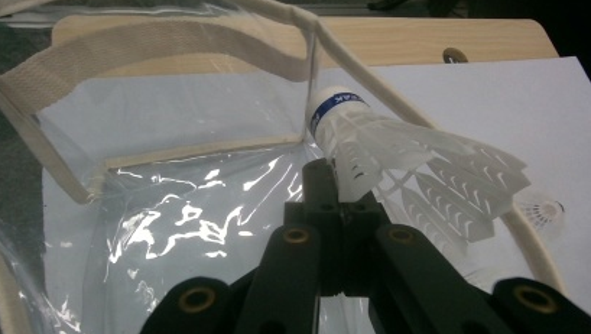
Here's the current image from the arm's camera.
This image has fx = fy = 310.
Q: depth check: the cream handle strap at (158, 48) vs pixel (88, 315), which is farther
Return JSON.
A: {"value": "pixel (88, 315)"}
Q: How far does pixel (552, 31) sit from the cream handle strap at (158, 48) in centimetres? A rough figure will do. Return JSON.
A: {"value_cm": 131}
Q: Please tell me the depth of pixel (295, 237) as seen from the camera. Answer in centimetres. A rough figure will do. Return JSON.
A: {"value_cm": 7}
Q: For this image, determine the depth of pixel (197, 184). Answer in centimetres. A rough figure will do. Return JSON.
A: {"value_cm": 31}
